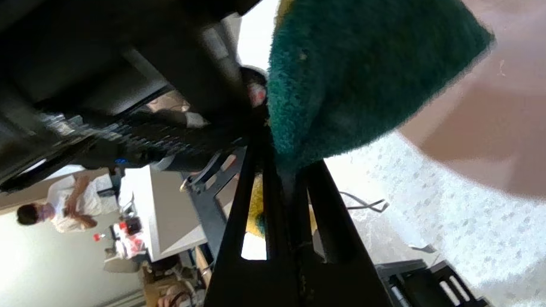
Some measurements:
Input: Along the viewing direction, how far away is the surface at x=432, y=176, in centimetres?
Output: 23.4 centimetres
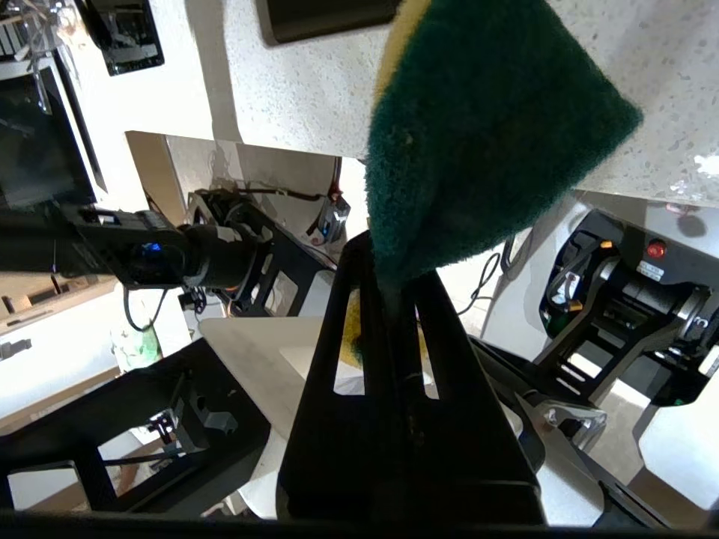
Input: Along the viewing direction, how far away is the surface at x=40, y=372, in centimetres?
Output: 300.8 centimetres
